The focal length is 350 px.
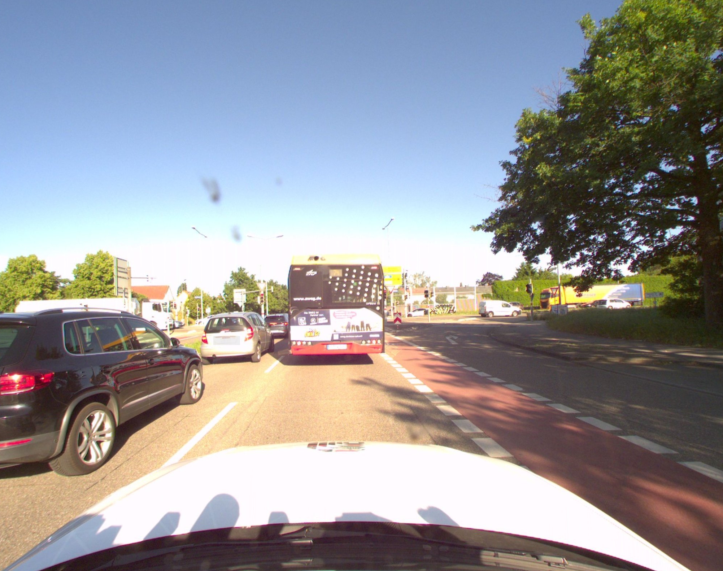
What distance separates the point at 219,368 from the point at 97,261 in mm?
57721

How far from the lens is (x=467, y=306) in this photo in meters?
66.8

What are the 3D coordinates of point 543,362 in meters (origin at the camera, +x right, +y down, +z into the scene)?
(4.95, 2.13, 10.01)

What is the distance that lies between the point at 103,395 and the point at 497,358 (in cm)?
1004

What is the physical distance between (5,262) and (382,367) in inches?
2798

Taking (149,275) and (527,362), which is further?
(149,275)

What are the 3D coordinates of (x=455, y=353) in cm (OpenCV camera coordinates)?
(315, 230, 1213)

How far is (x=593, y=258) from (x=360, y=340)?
503 inches

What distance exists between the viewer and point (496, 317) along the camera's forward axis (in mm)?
37840

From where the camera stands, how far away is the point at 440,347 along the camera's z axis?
14.0 meters

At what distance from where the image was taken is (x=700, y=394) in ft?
21.3

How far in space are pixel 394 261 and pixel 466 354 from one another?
20.1m

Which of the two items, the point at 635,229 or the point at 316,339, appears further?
the point at 635,229

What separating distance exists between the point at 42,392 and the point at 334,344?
263 inches

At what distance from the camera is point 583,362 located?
994 centimetres

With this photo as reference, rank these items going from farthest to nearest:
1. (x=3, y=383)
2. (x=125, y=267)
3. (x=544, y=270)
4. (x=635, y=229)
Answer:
(x=544, y=270)
(x=125, y=267)
(x=635, y=229)
(x=3, y=383)

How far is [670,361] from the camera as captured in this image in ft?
30.6

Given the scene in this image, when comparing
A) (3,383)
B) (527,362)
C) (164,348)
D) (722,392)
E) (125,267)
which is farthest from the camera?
(125,267)

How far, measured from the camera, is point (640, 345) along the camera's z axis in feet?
38.6

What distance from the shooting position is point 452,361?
10.3 metres

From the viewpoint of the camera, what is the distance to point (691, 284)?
1742cm

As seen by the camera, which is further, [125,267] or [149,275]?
[149,275]

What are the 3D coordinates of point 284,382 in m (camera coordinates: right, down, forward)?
(-1.68, 2.05, 7.31)
